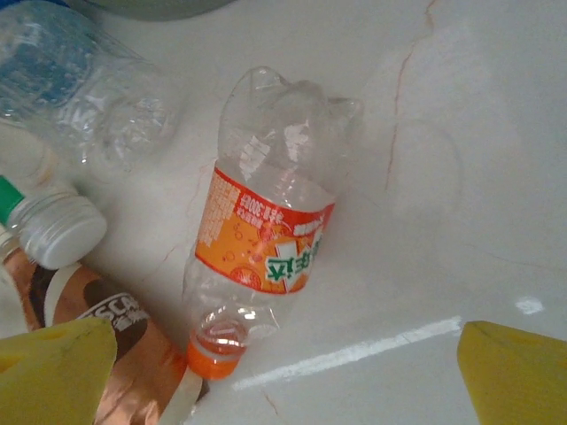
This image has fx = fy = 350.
Gripper fingertips to the brown-label bottle at (x=146, y=366), straight line: more than 0.05 meters? Reply YES or NO.
YES
To put the orange-label bottle at (x=266, y=239) at the brown-label bottle at (x=146, y=366), which way in the frame must it move? Answer with up or down.
down
Would a 0.085 meters advance along the gripper axis move the fingertips beyond the level of the orange-label bottle at (x=266, y=239)? Reply YES or NO.
YES
Which side of the image would the brown-label bottle at (x=146, y=366) move toward on its way to the orange-label bottle at (x=266, y=239), the left or the right?
right
